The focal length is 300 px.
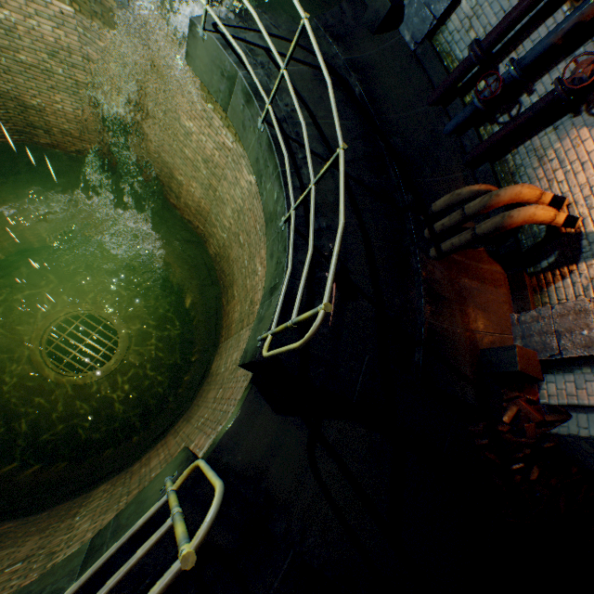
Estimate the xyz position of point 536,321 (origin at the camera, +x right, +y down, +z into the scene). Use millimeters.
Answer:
(3111, 319, 3852)

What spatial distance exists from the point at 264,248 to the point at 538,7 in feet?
16.3

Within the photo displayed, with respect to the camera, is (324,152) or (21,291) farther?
(21,291)

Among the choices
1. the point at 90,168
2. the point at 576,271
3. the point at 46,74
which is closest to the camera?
the point at 576,271

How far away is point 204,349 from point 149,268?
206 inches

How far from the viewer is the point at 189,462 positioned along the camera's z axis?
2.48 m

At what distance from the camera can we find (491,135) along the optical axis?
4477 mm

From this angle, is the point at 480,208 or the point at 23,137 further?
the point at 23,137

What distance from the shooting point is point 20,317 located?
1092cm

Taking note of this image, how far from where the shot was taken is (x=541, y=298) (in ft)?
13.3

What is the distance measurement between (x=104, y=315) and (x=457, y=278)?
12720 mm

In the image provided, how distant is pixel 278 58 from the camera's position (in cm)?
321

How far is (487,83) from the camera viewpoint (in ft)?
13.5

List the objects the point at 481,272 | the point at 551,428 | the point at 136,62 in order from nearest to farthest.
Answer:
the point at 551,428, the point at 481,272, the point at 136,62

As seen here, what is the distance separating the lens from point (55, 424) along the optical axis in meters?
10.4

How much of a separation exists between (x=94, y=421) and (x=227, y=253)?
348 inches

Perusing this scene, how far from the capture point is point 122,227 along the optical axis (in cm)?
1069

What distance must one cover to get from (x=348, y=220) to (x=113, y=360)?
37.9ft

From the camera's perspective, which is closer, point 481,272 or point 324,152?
point 324,152

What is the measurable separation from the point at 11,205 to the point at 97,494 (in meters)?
8.57

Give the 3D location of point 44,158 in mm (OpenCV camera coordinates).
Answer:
(-6450, -3539, 7574)

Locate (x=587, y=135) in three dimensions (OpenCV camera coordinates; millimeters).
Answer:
(3658, -2043, 3746)

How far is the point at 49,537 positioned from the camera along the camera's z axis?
13.7 feet
